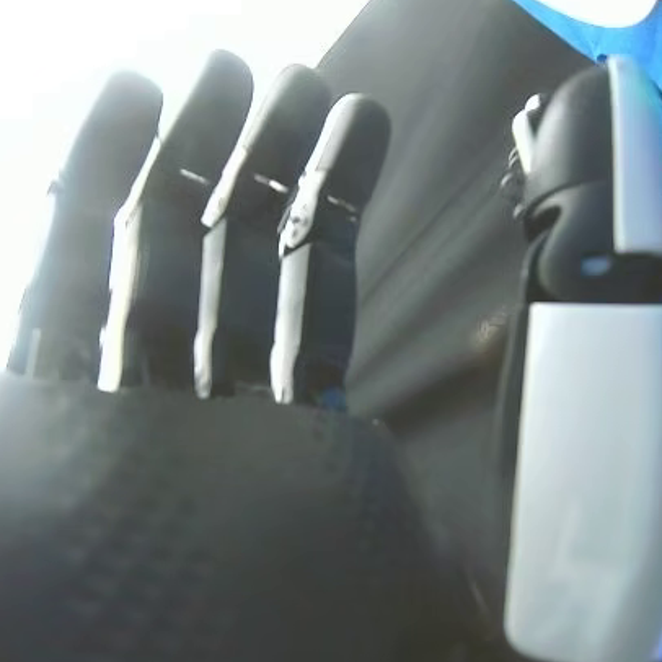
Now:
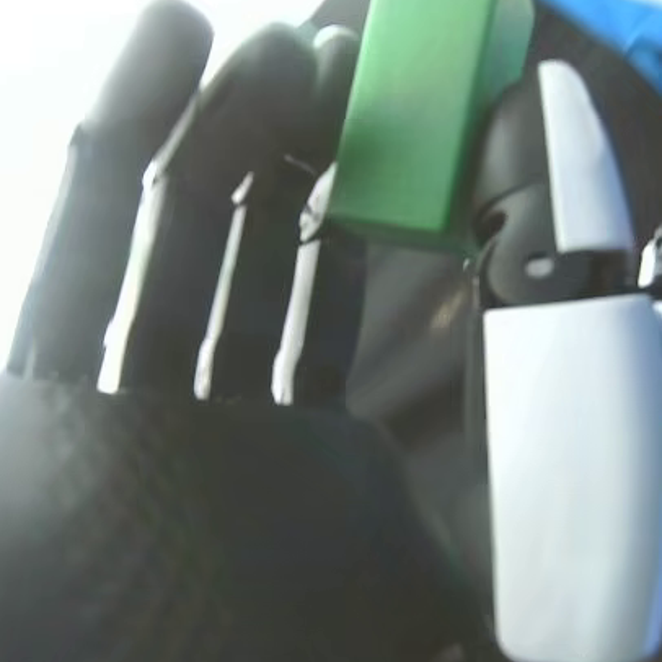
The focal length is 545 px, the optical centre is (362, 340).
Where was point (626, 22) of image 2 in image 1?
[591, 41]
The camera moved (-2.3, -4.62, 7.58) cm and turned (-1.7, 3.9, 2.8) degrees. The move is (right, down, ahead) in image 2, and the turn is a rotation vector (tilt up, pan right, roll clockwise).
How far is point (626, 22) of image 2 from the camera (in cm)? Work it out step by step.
Same point in image 1: (591, 41)
Lens distortion: too large to triangulate
Depth ≈ 29.0 cm
